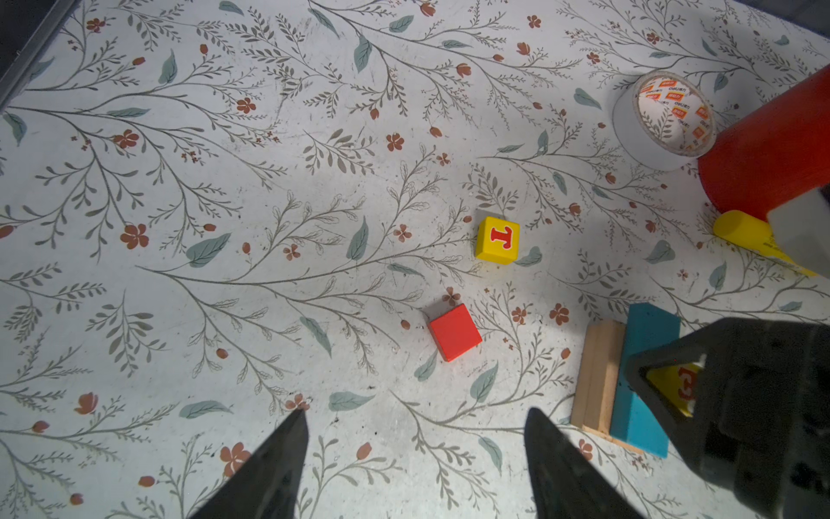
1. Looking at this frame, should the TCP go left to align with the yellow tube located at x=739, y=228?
no
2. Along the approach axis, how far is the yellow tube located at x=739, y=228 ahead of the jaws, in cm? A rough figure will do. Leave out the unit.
18
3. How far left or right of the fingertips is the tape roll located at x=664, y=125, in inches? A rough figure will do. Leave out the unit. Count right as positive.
11
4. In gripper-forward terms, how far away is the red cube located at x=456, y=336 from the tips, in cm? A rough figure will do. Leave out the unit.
11
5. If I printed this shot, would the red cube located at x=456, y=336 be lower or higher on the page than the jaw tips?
higher
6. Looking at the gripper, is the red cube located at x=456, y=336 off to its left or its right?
right
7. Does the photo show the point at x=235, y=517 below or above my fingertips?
below
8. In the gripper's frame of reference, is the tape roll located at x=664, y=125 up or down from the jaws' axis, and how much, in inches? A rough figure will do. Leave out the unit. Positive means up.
3
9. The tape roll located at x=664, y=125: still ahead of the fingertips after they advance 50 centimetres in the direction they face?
no
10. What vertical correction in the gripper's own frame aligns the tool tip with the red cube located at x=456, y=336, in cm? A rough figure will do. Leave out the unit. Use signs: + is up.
-5
